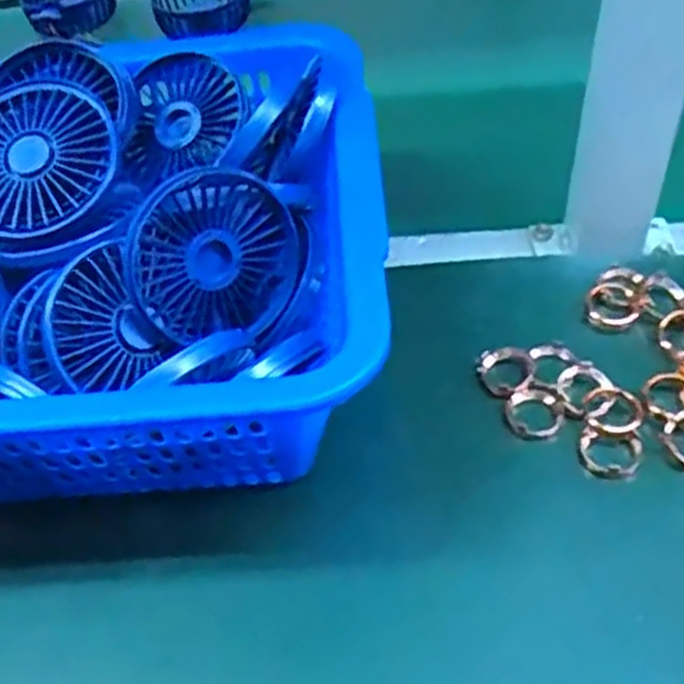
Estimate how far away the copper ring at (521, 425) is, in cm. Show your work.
Opposite edges: (503, 414), (564, 414)
Actual span ~ 3.1 cm
Apparent span = 564 - 503 = 61 px
Focal length ~ 830 px
Depth = focal length * actual span / apparent span = 830 * 3.1 / 61 = 42.2 cm
